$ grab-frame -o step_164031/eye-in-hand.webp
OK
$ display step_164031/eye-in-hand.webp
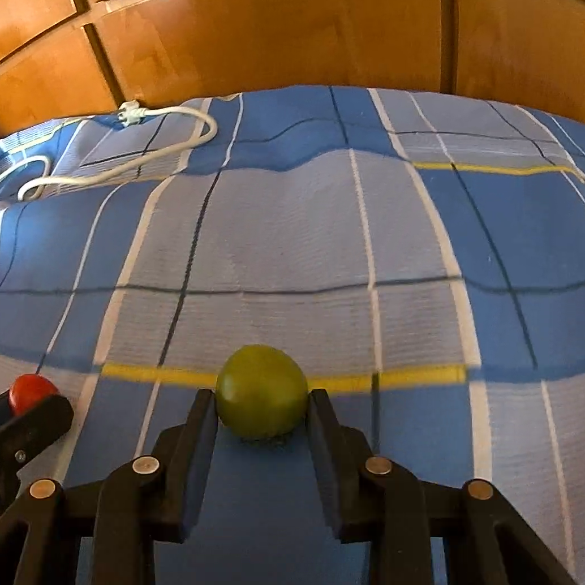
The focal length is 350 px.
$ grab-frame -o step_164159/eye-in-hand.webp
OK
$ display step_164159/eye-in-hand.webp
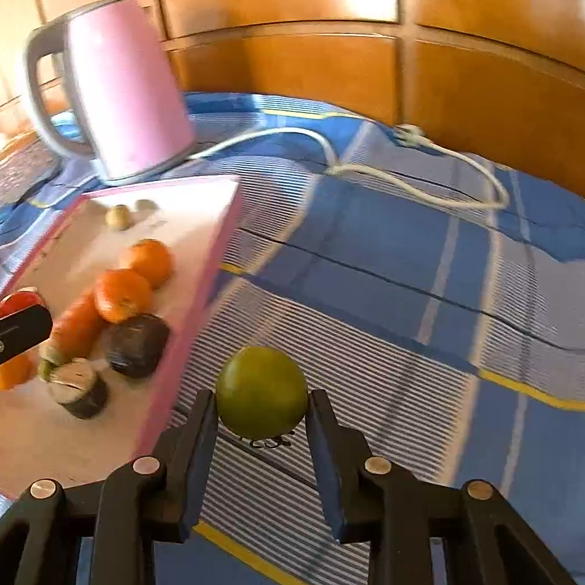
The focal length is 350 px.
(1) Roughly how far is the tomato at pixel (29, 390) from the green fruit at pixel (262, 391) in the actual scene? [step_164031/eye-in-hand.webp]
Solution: They're about 4.1 inches apart.
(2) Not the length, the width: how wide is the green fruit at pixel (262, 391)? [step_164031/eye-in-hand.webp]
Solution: 1.2 inches, roughly.
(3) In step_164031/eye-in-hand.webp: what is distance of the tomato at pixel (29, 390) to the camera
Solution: It's about 5.0 inches away.
